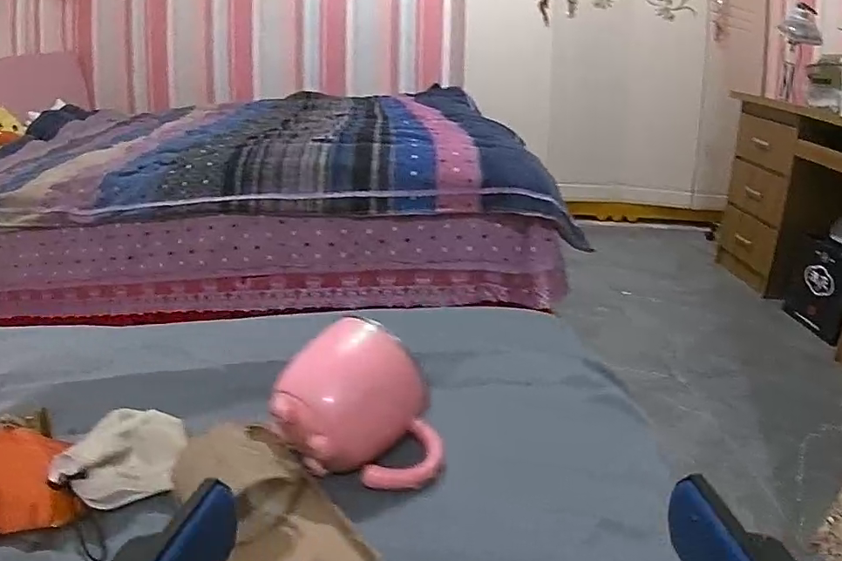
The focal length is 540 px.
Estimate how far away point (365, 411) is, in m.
0.28
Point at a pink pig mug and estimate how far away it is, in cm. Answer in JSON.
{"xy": [353, 390], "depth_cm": 28.0}
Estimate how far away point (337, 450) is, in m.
0.27
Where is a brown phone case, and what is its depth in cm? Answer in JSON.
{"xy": [295, 540], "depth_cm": 24.9}
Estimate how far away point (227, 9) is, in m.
2.40
